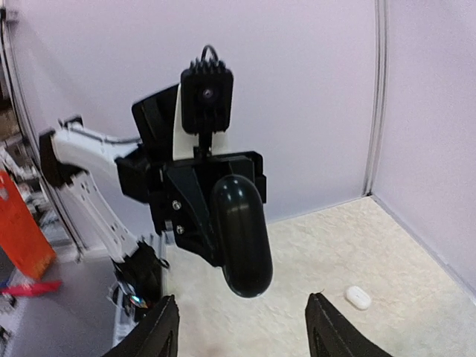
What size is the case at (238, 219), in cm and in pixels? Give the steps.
Real size: about 6.5 cm
Edge pixels: (230, 175), (252, 296)
Apparent size = sqrt((252 - 230)^2 + (296 - 175)^2) = 123 px
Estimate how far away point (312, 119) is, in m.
0.694
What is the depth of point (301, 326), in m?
0.458
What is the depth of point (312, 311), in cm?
8.5
